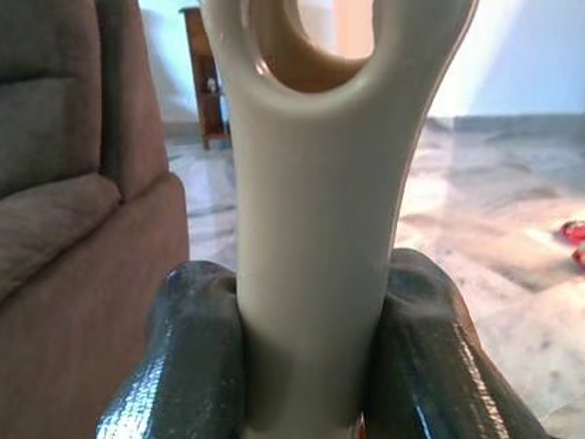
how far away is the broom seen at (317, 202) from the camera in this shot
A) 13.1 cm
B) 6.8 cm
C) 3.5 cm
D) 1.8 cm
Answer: B
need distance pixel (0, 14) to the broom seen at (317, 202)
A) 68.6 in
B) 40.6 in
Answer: B
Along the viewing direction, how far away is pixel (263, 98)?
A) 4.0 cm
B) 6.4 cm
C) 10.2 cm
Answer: B
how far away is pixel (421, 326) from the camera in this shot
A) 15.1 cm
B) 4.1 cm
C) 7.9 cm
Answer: C
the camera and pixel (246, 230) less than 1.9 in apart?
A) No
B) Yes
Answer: A
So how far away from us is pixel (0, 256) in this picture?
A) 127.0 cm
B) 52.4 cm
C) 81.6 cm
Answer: C
